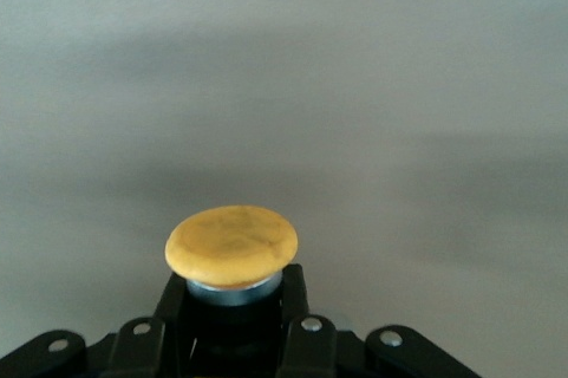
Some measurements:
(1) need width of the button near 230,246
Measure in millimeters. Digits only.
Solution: 40
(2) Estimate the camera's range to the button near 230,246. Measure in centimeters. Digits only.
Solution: 13.6
